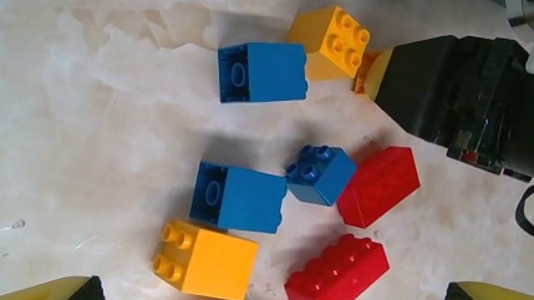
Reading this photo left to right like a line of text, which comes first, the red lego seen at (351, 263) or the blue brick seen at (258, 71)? the blue brick
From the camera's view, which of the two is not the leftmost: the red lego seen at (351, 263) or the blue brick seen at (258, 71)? the red lego
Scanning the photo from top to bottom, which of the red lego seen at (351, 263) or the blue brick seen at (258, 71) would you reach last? the red lego
